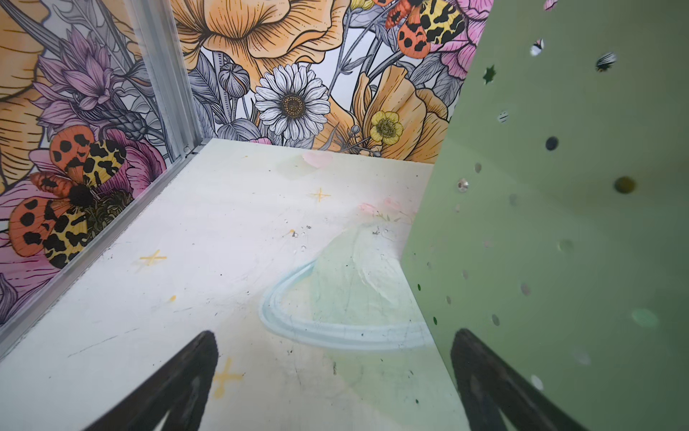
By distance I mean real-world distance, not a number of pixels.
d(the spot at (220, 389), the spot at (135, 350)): 7.1 cm
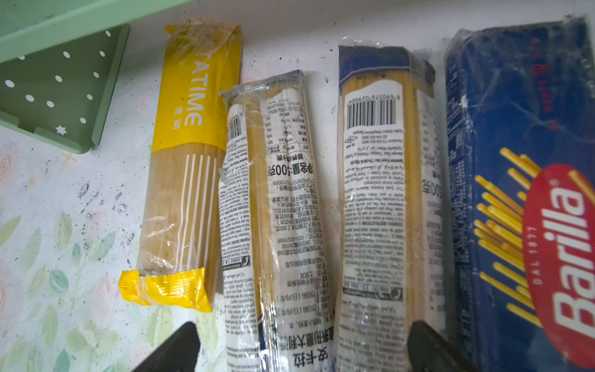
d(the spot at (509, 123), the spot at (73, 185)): 41.8 cm
